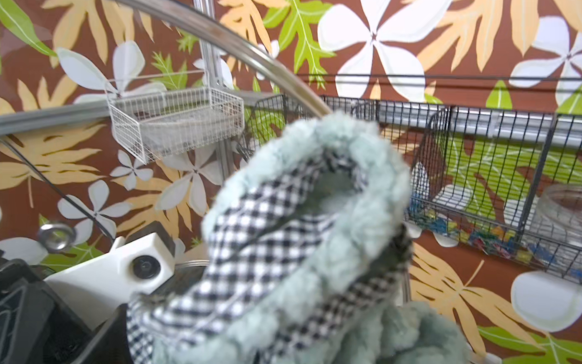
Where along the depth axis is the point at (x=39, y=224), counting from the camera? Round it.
0.58 metres.
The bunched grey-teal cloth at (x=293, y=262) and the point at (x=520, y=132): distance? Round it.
0.43 metres.
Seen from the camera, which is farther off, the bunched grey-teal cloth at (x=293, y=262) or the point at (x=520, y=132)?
The point at (x=520, y=132).
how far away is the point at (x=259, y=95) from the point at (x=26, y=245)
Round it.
0.59 metres.
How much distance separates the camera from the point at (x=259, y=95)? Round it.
0.69 metres.
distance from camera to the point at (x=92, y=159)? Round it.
0.62 metres.
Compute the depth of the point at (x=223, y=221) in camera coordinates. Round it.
0.06 metres.
